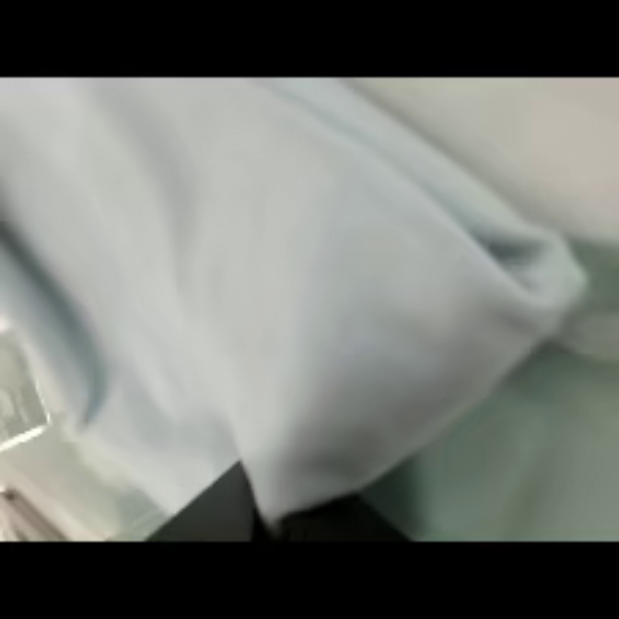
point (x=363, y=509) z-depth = 0.146 meters.
